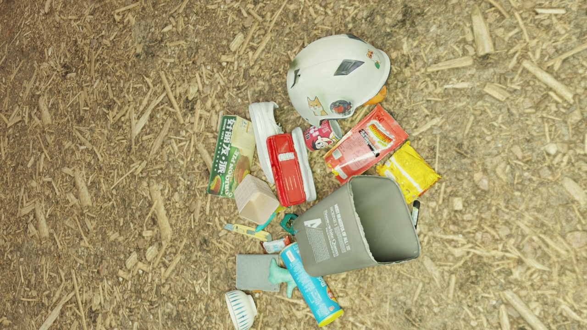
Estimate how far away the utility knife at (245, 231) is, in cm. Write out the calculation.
Opposite edges: (226, 224), (272, 239)
Real size across the view ≈ 14.3 cm
Apparent size = √((272 - 226)² + (239 - 224)²) = 48 px
Focal length ≈ 420 px
Distance from the camera = focal length · real size / apparent size = 420 · 14.3 / 48 = 125.1 cm
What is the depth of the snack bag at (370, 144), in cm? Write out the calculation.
Opposite edges: (334, 174), (394, 119)
Real size across the view ≈ 20.9 cm
Apparent size = √((394 - 334)² + (174 - 119)²) = 81 px
Distance from the camera = focal length · real size / apparent size = 420 · 20.9 / 81 = 108.4 cm
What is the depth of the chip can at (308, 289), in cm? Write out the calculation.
Opposite edges: (289, 244), (332, 321)
Real size across the view ≈ 22.5 cm
Apparent size = √((332 - 289)² + (321 - 244)²) = 88 px
Distance from the camera = focal length · real size / apparent size = 420 · 22.5 / 88 = 107.4 cm
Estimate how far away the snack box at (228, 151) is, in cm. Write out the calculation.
Opposite edges: (241, 117), (224, 197)
Real size across the view ≈ 24.4 cm
Apparent size = √((241 - 224)² + (197 - 117)²) = 82 px
Distance from the camera = focal length · real size / apparent size = 420 · 24.4 / 82 = 125.0 cm
